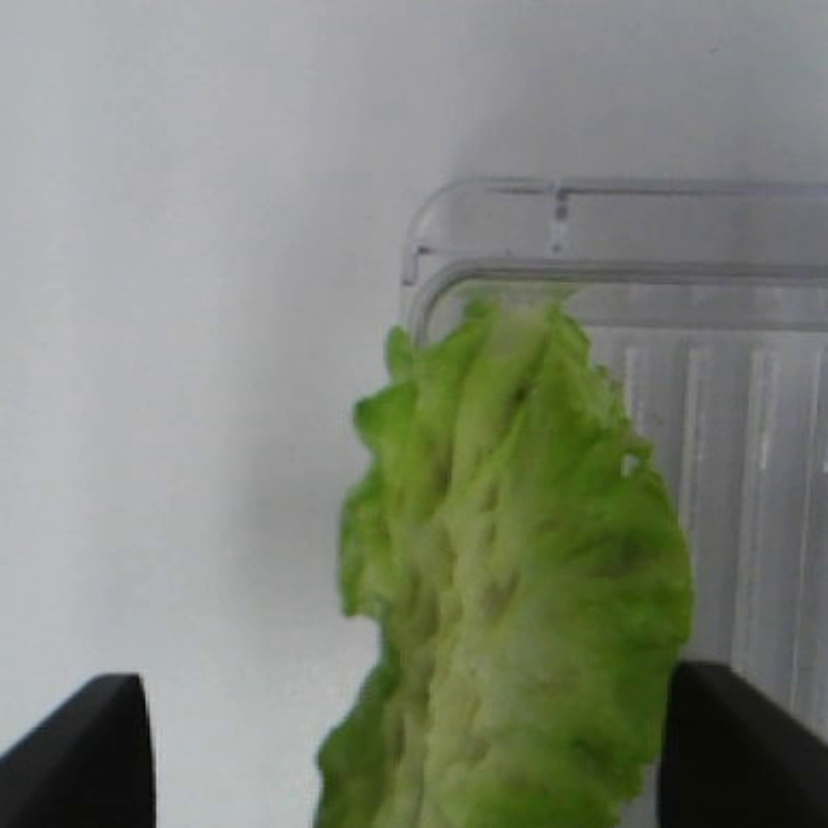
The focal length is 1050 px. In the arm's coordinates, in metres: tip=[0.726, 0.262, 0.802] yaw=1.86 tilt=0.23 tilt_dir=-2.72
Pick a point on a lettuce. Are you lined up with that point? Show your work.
Lettuce: at (565, 529)
Spot straight below the gripper: (407, 588)
Error right in the picture ≈ 0.019 m
Error up in the picture ≈ 0.024 m
Picture right, in the arm's axes = (cos(yaw), sin(yaw)) = (cos(1.86), sin(1.86)) = (-0.285, 0.958)
Picture up, in the arm's axes = (-sin(yaw), cos(yaw)) = (-0.958, -0.285)
Move = error right * picture right + error up * picture up = 0.019 * (-0.285, 0.958) + 0.024 * (-0.958, -0.285) = (-0.028, 0.011) m
Target = tip + move = (0.726, 0.262) + (-0.028, 0.011) = (0.698, 0.273) m
Distance to move = sqrt((-0.028)^2 + 0.011^2) = 0.030 m
Lined up (within 0.02 m)? 0.030 >= 0.02, so no
